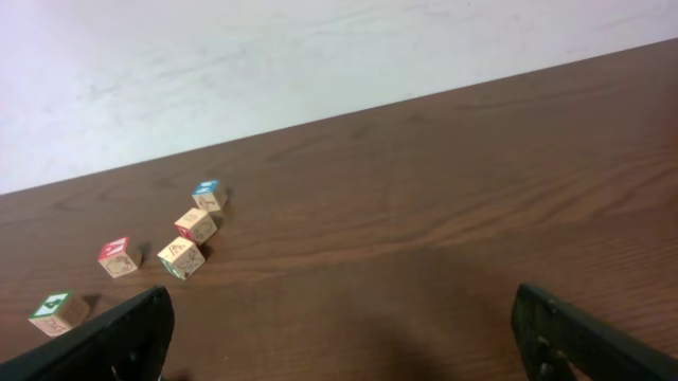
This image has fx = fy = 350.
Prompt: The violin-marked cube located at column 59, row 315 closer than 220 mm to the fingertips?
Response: No.

